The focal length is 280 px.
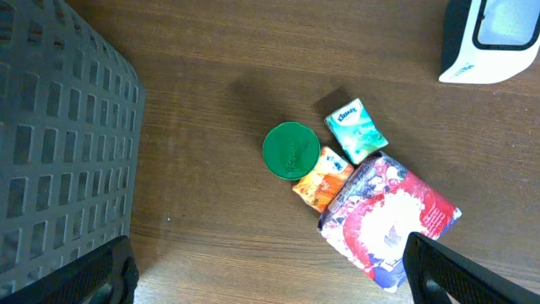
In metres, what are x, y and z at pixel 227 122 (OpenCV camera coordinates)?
(-0.064, -0.044, 0.397)

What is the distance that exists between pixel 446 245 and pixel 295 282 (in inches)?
8.64

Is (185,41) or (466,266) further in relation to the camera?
(185,41)

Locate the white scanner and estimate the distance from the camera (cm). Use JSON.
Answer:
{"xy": [494, 38], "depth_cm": 31.9}

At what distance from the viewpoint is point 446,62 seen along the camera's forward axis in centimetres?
36.8

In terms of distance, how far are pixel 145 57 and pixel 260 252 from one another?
0.33 m

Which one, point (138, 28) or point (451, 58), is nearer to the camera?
point (451, 58)

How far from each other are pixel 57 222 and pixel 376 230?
0.33 metres

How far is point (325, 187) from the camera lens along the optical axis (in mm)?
365

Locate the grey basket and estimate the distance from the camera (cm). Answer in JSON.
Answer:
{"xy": [59, 152], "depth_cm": 23.1}

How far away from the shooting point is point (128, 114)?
35.7 cm

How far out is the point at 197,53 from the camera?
40.1cm

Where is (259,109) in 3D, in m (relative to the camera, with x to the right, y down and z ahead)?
(-0.017, -0.062, 0.396)

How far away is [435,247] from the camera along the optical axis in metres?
0.08

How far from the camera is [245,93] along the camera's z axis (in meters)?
0.40

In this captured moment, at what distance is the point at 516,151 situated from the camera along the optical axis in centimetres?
38.2

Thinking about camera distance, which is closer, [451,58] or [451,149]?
[451,58]

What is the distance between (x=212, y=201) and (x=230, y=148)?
81 mm

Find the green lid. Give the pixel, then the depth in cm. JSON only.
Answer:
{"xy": [291, 150], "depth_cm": 31.0}

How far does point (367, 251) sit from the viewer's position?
327 mm
